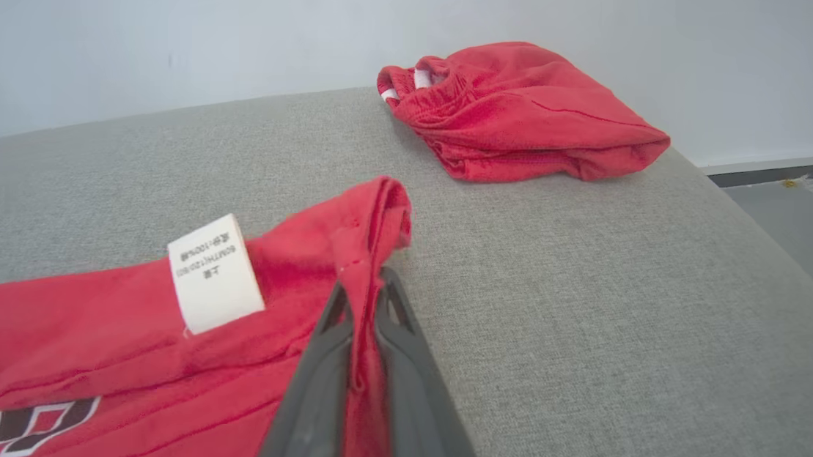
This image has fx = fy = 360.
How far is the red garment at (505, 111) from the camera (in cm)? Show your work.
Real size ≈ 15.3 cm
Edges: (393, 114), (630, 109)
Size in the image = √((630 - 393)² + (114 - 109)²) = 237 px
Distance from the camera = focal length · real size / size in the image = 360 · 15.3 / 237 = 23.2 cm
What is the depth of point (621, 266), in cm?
18.9
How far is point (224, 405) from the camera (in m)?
0.135
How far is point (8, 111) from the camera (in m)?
0.477
